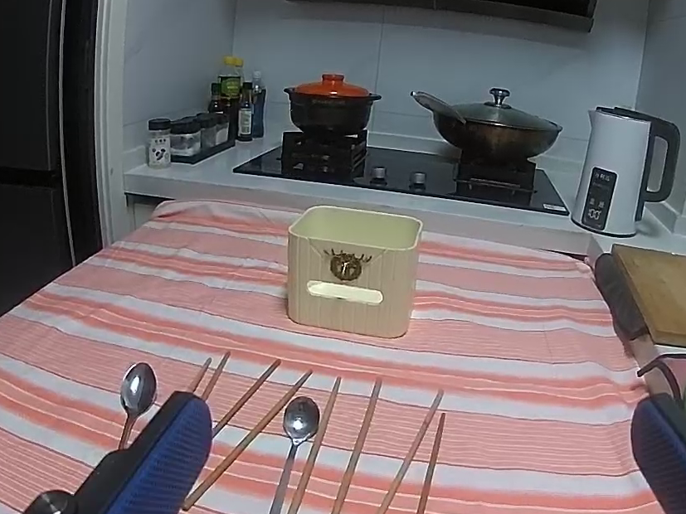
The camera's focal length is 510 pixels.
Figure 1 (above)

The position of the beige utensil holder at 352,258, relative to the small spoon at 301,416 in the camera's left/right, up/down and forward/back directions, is 3.1 cm right, 14.6 cm up and 15.2 cm forward.
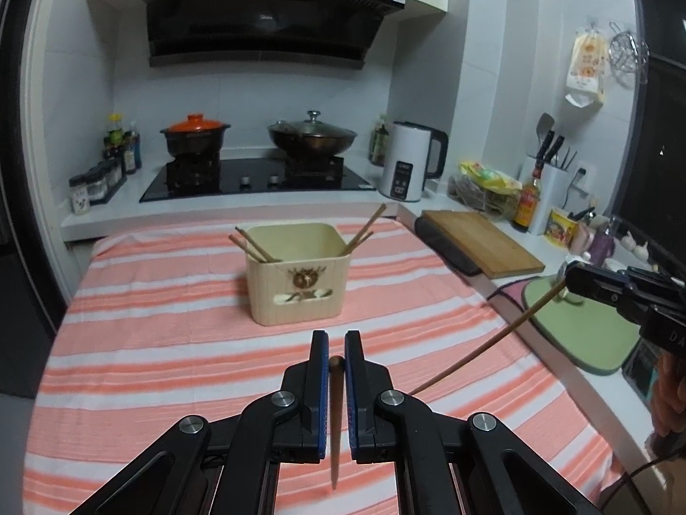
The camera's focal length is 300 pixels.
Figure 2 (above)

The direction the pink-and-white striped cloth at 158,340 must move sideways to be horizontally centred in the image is right.
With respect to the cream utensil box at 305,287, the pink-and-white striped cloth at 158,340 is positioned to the left in the frame.
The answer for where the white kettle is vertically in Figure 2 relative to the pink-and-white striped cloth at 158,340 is up.
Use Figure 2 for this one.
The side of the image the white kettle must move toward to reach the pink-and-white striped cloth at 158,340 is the left.
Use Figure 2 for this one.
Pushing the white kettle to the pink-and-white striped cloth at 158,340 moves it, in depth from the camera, closer
